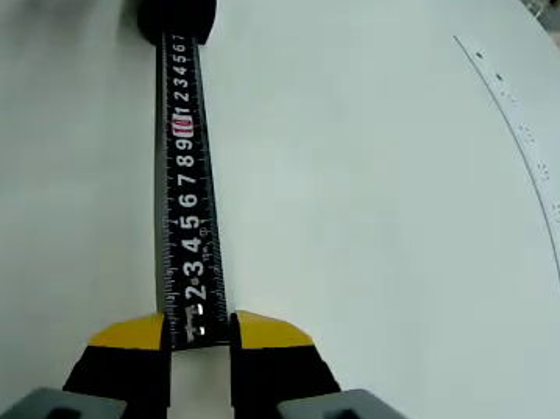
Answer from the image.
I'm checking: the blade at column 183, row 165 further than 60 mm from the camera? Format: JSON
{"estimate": true}
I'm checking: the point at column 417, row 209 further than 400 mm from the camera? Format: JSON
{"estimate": false}
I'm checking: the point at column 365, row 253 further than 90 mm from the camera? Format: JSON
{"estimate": true}
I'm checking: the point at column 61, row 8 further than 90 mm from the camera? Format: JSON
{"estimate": true}
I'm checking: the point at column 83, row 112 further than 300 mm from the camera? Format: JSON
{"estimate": false}
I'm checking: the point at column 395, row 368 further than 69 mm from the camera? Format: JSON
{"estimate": true}
